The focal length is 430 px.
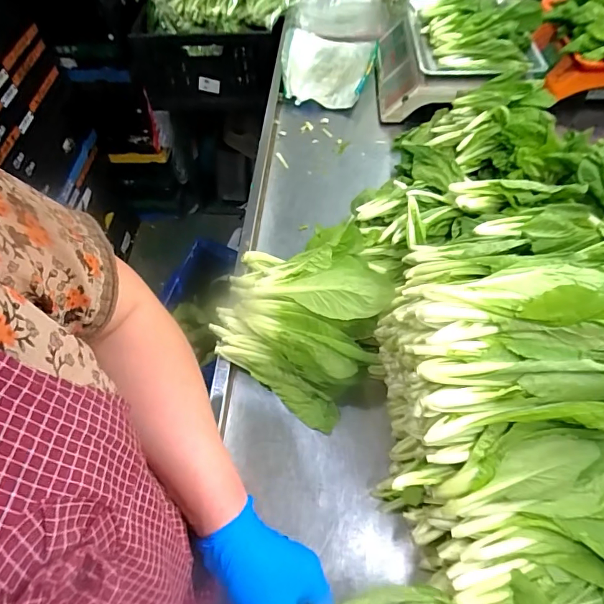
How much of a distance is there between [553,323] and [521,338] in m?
0.03

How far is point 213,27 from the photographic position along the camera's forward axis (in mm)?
1111

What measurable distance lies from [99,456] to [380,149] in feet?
2.63

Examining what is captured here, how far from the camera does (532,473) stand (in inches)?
14.95

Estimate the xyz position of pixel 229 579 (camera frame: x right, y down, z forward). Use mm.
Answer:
(-59, 226, 351)

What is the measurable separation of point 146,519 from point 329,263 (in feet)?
1.36

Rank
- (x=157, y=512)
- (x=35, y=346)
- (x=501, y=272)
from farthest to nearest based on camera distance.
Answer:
(x=501, y=272) > (x=157, y=512) > (x=35, y=346)

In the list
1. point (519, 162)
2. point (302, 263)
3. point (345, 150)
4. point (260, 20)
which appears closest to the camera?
point (302, 263)

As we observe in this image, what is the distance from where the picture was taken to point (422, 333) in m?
0.42

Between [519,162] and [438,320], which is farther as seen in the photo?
[519,162]

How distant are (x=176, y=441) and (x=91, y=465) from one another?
13.3 centimetres

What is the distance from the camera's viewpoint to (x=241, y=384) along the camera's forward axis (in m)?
0.60

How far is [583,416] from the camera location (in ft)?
1.16

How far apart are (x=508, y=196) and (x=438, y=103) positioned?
0.36 m

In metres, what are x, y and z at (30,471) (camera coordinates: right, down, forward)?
(-0.126, 0.079, 0.200)

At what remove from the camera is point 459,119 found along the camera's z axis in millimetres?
820

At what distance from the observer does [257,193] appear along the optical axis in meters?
0.80

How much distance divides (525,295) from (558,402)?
0.10 m

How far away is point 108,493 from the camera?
0.776ft

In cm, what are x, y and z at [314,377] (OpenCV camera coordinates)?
(1.6, 9.4, 53.6)

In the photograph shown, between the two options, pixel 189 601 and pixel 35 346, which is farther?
pixel 189 601

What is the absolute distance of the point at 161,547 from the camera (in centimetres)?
28.2

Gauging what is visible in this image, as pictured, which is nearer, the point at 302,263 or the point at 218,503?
the point at 218,503
